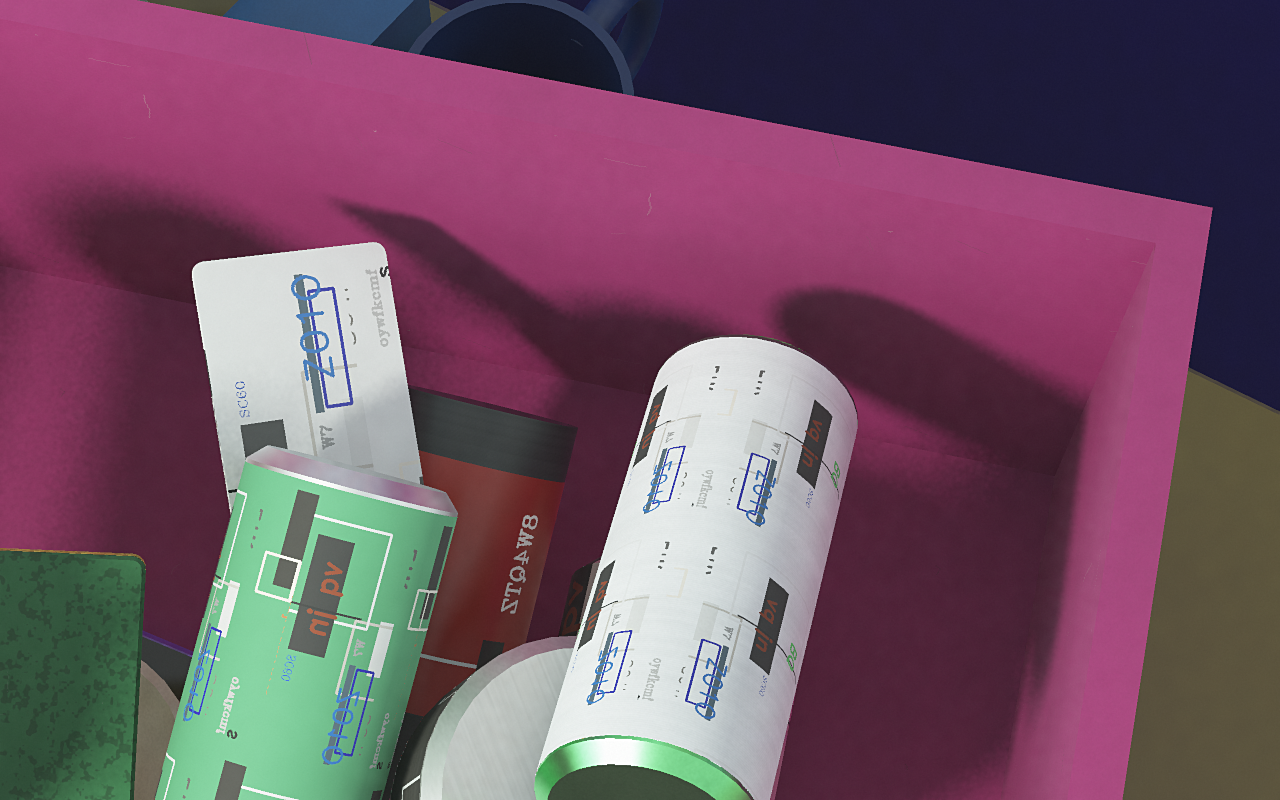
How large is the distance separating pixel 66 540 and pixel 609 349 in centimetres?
16.6

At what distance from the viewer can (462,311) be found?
2.695 feet

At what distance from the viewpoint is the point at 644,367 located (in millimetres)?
832

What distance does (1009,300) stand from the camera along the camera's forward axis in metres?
0.737

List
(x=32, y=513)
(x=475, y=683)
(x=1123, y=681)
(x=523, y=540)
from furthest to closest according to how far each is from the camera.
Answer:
(x=32, y=513)
(x=523, y=540)
(x=475, y=683)
(x=1123, y=681)

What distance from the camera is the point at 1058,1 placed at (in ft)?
4.299

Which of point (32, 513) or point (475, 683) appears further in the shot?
point (32, 513)

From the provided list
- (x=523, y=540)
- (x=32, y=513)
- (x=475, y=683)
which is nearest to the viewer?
(x=475, y=683)

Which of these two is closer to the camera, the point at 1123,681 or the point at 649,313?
the point at 1123,681

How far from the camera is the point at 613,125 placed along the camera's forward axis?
69.8cm

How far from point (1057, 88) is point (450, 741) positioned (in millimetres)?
768

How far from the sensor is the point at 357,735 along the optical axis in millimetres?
682

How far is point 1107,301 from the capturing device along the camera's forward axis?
72.5 cm

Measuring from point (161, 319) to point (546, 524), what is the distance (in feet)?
0.529

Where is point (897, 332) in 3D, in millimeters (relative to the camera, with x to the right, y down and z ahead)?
(69, -18, 771)

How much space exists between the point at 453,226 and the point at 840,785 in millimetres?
192

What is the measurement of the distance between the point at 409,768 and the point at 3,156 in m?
0.213

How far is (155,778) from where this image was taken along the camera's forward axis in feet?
2.594

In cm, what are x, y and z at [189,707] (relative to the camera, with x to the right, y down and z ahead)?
(-10.7, 7.3, 68.7)

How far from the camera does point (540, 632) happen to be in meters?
0.826

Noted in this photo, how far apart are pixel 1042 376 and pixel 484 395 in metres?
0.171

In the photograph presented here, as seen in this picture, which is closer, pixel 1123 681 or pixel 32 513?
pixel 1123 681

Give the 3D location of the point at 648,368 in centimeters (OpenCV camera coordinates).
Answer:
(0.2, -0.9, 83.2)
